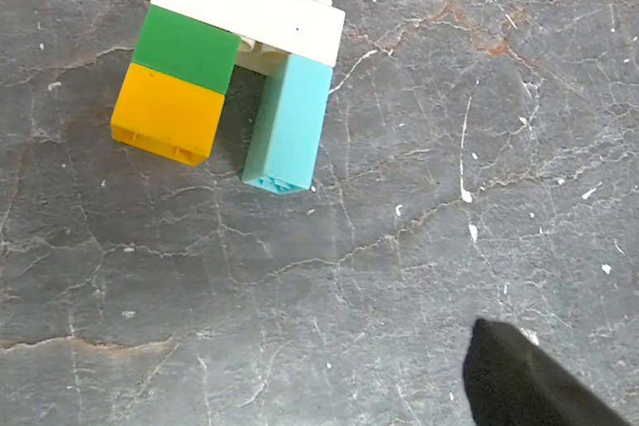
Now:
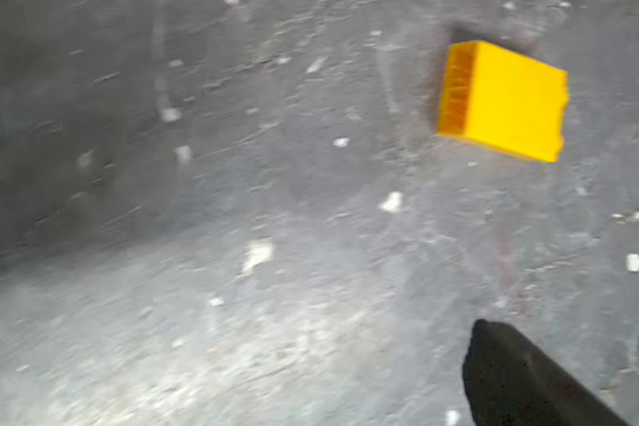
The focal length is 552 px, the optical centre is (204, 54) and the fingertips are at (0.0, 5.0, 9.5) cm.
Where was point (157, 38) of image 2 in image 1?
[463, 133]
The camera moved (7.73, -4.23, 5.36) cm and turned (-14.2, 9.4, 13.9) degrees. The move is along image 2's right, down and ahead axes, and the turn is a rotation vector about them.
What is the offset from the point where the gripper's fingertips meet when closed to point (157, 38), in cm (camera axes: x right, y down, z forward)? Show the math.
Match in image 1: (463, 133)
Lens distortion: small
With the camera's turn undone = (463, 133) rotated by (14.2, -9.4, -13.9) degrees = (356, -55)
Parallax in x = 356 − 157 = 199 px
Pixels from centre = 356 − 204 = 152 px
Depth = (focal length × move right − pixels from centre × move ahead) / parallax = (552 × 7.73 − 152 × 5.36) / 199 = (4266.96 − 814.72) / 199 = 3452.24 / 199 = 17.3 cm
Right of the camera = (x − centre x) × depth / focal length = (157 − 204) × 17.3 / 552 = -1.5 cm
Down from the camera = (y − centre y) × depth / focal length = (38 − 54) × 17.3 / 552 = -0.5 cm
Offset = (right, down, depth) − fingertips = (-1.5, -0.5, 17.3) − (0.0, 5.0, 9.5) = (-1.5, -5.5, 7.8) cm
Would closing now pinch that exact spot? no
